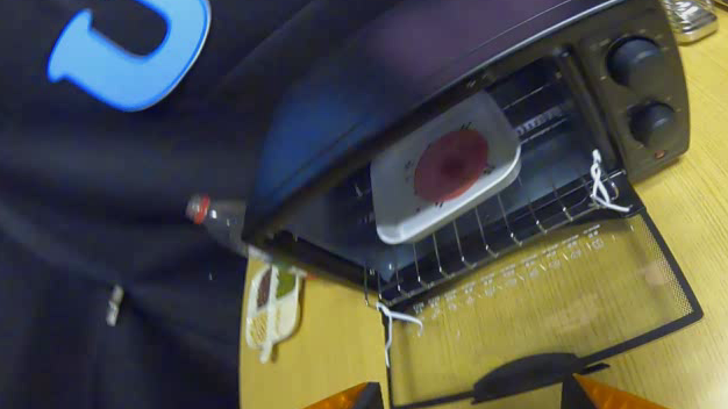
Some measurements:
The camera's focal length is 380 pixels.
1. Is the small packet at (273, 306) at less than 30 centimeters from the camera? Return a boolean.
false
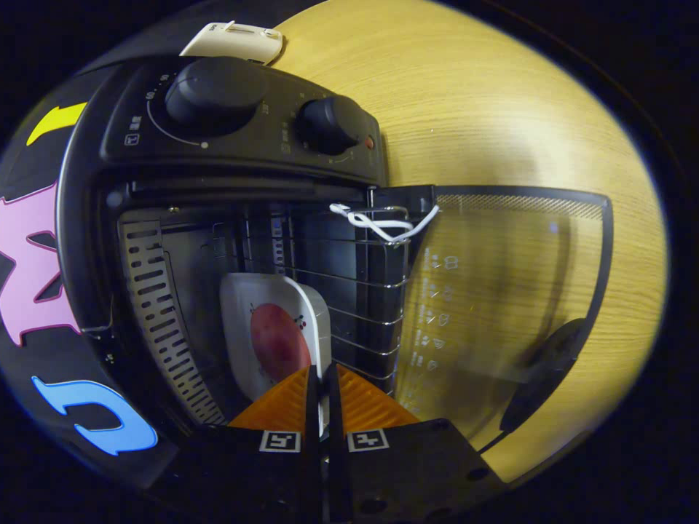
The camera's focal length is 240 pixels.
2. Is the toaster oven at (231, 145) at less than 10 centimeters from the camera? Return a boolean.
true
